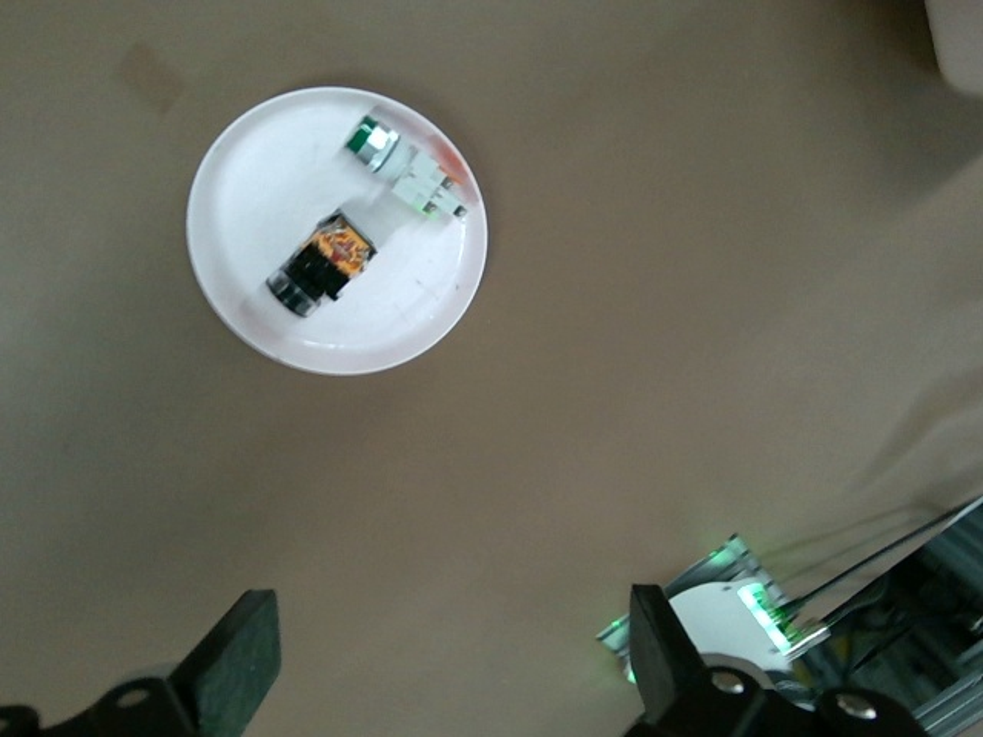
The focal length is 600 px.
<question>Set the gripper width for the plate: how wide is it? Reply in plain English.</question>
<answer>0.187 m or so.</answer>
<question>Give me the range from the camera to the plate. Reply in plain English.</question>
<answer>Roughly 0.365 m from the viewpoint.</answer>
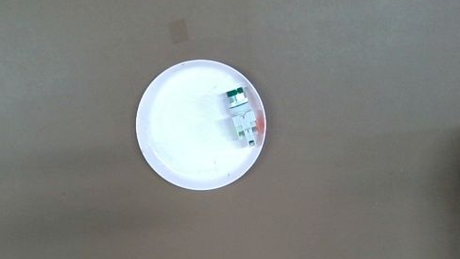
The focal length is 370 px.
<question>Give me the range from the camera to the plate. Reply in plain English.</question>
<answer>Roughly 0.542 m from the viewpoint.</answer>
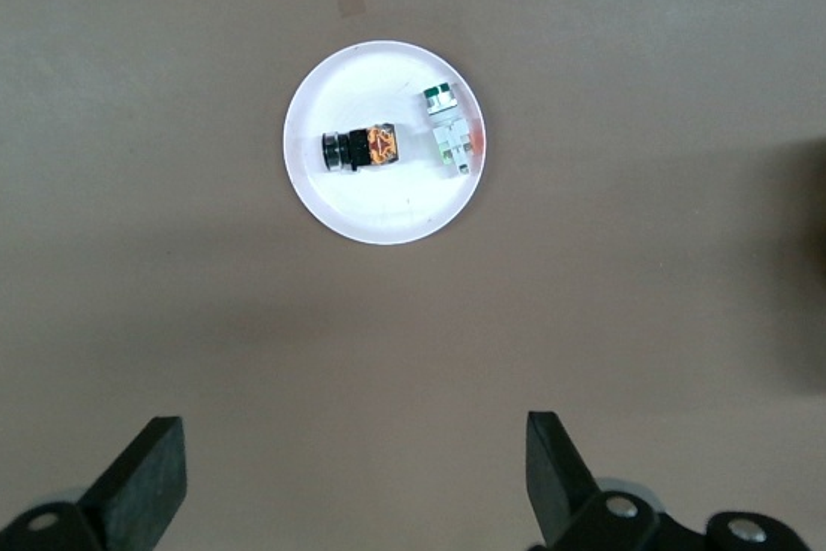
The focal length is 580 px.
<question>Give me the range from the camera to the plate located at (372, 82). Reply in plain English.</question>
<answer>Roughly 0.533 m from the viewpoint.</answer>
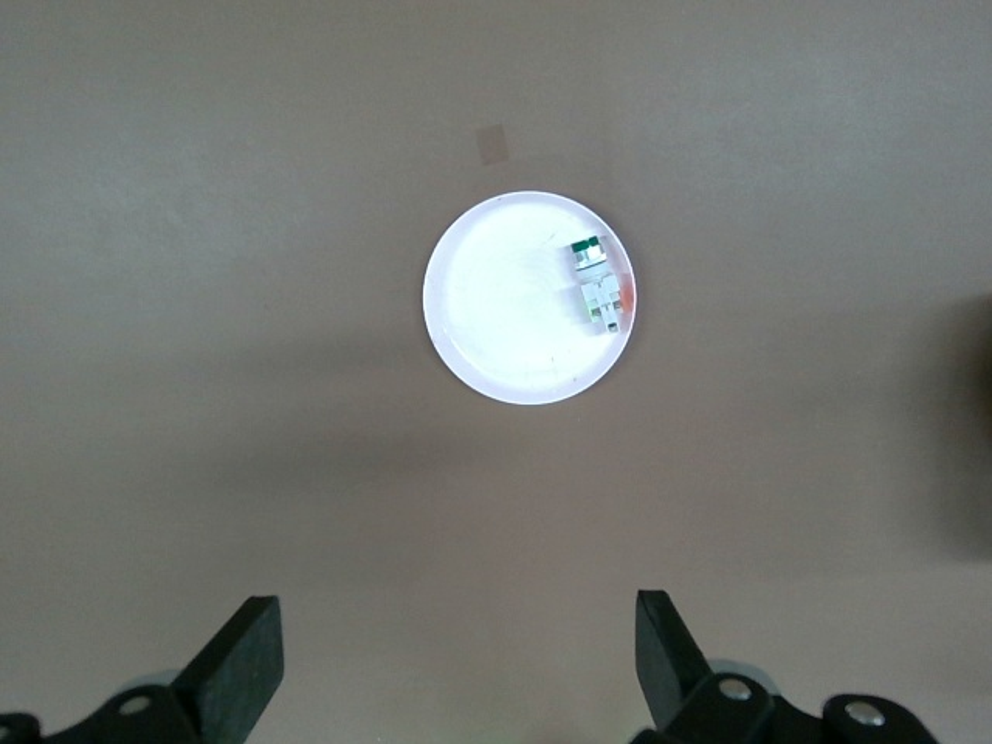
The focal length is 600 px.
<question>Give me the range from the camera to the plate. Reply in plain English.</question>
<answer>Roughly 0.542 m from the viewpoint.</answer>
